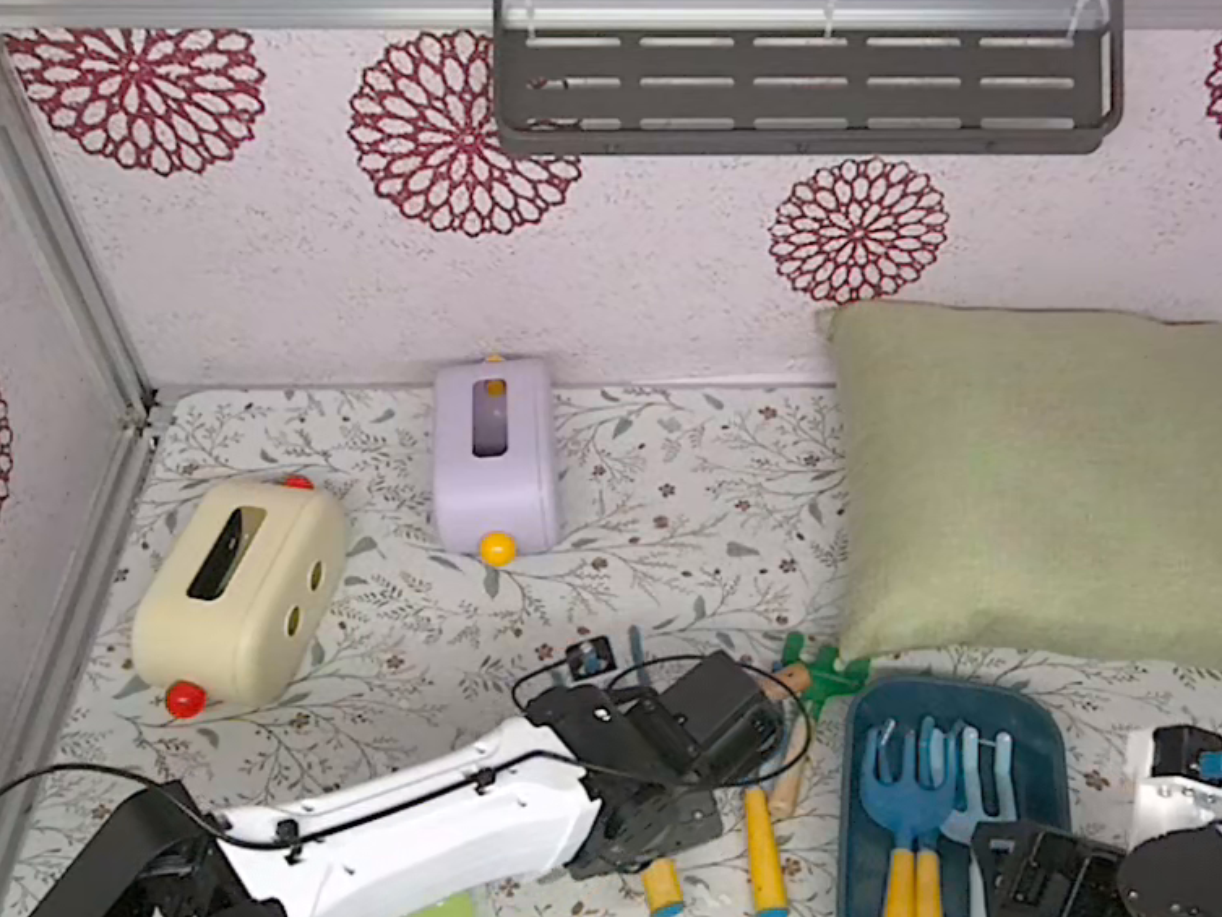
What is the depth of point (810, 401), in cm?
123.8
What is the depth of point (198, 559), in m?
0.980
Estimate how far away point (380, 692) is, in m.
1.021
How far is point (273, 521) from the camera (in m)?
1.008
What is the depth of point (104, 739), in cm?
99.2
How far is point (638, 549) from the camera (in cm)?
111.6
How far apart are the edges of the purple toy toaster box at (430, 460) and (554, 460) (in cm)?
11.0
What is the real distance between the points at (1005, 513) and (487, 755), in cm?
55.8
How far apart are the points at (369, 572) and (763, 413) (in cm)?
42.4
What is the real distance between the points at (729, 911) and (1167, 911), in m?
0.406
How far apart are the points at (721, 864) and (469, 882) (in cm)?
40.7
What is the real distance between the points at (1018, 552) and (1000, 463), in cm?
8.5
